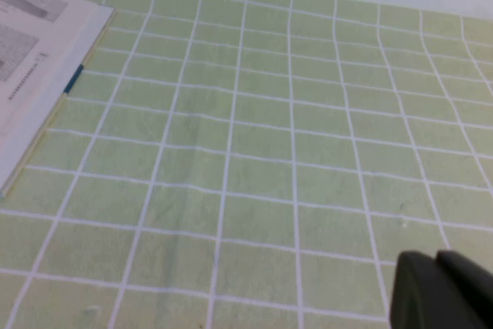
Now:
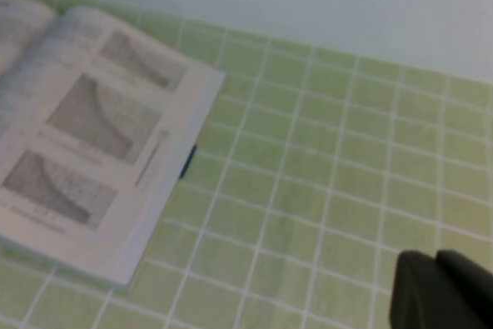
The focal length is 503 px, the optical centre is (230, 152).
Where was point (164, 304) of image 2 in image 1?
[50, 203]
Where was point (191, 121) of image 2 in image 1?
[76, 45]
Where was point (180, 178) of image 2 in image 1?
[65, 93]
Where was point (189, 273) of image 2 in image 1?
[81, 174]
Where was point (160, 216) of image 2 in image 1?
[41, 125]
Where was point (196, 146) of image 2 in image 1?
[82, 66]
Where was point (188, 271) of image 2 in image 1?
[80, 172]
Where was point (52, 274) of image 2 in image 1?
out of view
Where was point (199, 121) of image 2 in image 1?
[84, 45]
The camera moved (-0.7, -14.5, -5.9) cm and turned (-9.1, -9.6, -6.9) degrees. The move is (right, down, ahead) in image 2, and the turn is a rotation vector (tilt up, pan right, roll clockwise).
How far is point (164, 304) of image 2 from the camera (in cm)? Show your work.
Same point in image 1: (50, 203)
Lens distortion: small
Corrected for the turn = (50, 203) rotated by (9.1, 9.6, 6.9) degrees = (141, 106)
Disparity in y = 106 - 304 = -198 px
Pixels from centre = 106 - 152 = -46 px
Depth = (focal length * move down - pixels from centre * move ahead) / disparity = (503 * (-14.5) - (-46) * (-5.9)) / (-198) = (-7293.5 - 271.4) / (-198) = -7564.9 / (-198) = 38.2 cm
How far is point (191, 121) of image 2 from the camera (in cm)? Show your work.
Same point in image 1: (76, 45)
Lens distortion: small
Corrected for the turn = (76, 45) rotated by (9.1, 9.6, 6.9) degrees = (178, -50)
Disparity in y = -50 - 121 = -171 px
Pixels from centre = -50 - 152 = -202 px
Depth = (focal length * move down - pixels from centre * move ahead) / disparity = (503 * (-14.5) - (-202) * (-5.9)) / (-171) = (-7293.5 - 1191.8) / (-171) = -8485.3 / (-171) = 49.6 cm
